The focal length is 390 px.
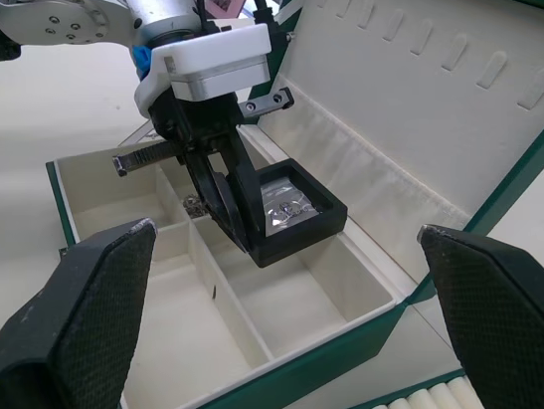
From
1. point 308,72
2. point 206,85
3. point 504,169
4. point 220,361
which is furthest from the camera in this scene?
point 308,72

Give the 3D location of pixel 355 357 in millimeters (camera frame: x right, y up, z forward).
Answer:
(52, -96, 244)

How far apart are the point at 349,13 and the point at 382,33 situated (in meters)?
0.036

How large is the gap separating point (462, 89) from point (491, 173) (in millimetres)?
51

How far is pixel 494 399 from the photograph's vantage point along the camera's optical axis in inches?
2.95

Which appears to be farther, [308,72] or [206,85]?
[308,72]

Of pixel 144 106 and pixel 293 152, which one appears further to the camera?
pixel 293 152

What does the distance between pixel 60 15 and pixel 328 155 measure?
0.202 metres

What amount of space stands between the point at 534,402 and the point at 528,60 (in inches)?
7.37

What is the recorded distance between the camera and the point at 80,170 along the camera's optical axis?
29.9 cm

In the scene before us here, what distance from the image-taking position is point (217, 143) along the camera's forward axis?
0.765ft

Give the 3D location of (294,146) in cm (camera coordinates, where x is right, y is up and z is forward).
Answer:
(1.9, 4.9, 33.3)

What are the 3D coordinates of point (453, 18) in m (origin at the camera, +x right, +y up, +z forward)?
(0.104, 0.107, 0.224)

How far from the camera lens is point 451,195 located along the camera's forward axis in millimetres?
230

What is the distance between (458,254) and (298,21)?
0.289 metres

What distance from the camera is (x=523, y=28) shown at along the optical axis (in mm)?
196

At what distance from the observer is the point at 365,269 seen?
255mm

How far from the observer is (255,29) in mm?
166

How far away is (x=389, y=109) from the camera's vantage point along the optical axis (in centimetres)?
26.1

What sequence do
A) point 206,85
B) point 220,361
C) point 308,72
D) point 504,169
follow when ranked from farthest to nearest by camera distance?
point 308,72
point 220,361
point 504,169
point 206,85

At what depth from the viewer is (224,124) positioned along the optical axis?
0.226 metres

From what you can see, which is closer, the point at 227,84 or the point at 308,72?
the point at 227,84

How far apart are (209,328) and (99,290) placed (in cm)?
20.9
